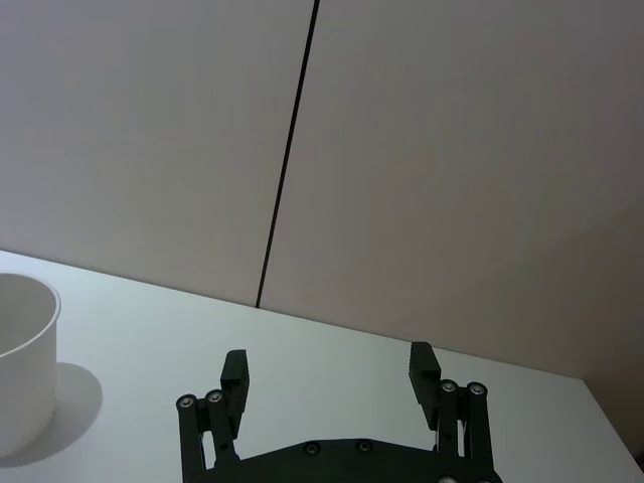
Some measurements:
### From where this photo was taken, how far away is the spot at (529, 306)?
approximately 440 mm

### Let me know the depth of the spot at (74, 375).
approximately 347 mm

### How far is the spot at (169, 428) from me, looking through this camera?
approximately 339 mm

